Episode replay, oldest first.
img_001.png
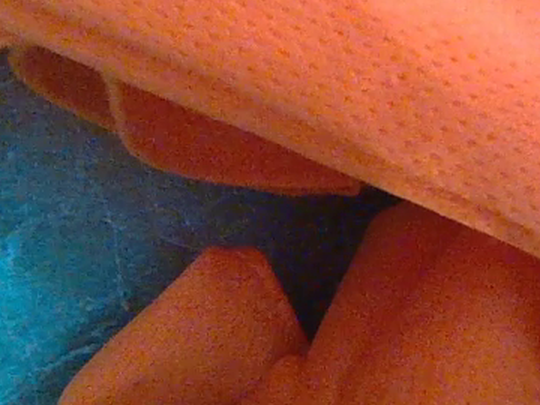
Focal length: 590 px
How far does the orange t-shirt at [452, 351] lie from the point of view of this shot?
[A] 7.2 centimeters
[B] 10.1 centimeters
[A] 7.2 centimeters
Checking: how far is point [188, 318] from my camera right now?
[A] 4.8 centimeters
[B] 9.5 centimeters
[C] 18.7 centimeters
[B] 9.5 centimeters
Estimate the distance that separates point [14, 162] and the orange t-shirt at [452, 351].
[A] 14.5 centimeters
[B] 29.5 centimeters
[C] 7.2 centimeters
[C] 7.2 centimeters
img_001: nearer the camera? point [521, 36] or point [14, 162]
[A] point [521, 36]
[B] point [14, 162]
[A] point [521, 36]
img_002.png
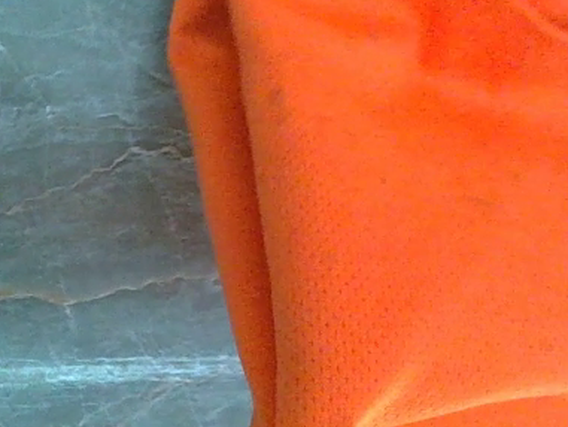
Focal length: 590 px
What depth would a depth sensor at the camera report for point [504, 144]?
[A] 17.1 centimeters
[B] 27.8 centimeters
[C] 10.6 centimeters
[A] 17.1 centimeters
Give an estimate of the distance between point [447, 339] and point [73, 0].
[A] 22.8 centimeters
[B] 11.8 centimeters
[B] 11.8 centimeters
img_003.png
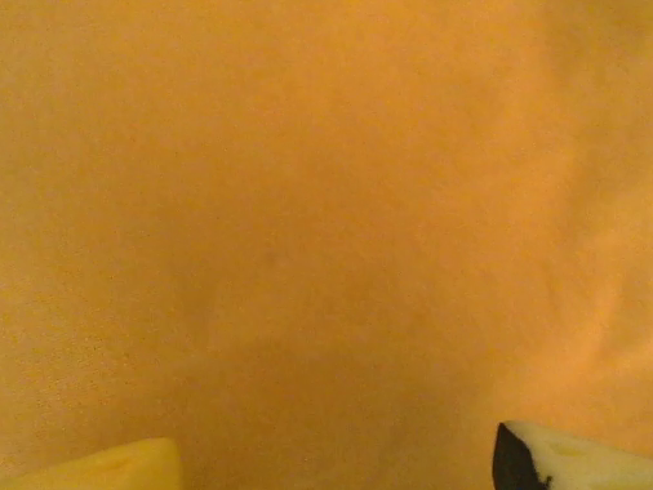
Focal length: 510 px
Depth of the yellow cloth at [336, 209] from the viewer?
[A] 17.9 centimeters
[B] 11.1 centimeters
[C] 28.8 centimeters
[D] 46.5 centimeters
[B] 11.1 centimeters
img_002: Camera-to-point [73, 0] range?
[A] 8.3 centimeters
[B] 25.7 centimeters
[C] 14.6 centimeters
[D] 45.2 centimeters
[C] 14.6 centimeters
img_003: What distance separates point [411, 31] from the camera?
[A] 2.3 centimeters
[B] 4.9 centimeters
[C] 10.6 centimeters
[C] 10.6 centimeters
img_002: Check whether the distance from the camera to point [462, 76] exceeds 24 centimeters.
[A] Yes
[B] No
[B] No
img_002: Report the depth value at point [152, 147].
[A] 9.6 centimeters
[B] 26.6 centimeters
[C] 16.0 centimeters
[C] 16.0 centimeters
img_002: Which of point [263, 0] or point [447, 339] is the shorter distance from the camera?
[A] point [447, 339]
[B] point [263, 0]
[A] point [447, 339]
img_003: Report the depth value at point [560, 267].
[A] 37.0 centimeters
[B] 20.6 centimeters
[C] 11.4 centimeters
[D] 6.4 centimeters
[C] 11.4 centimeters
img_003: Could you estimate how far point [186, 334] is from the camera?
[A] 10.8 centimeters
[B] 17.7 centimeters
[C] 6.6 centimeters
[A] 10.8 centimeters
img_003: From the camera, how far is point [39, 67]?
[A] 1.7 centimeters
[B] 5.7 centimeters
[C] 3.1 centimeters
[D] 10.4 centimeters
[D] 10.4 centimeters
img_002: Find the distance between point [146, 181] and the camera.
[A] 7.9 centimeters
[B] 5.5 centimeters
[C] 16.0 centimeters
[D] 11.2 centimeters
[C] 16.0 centimeters
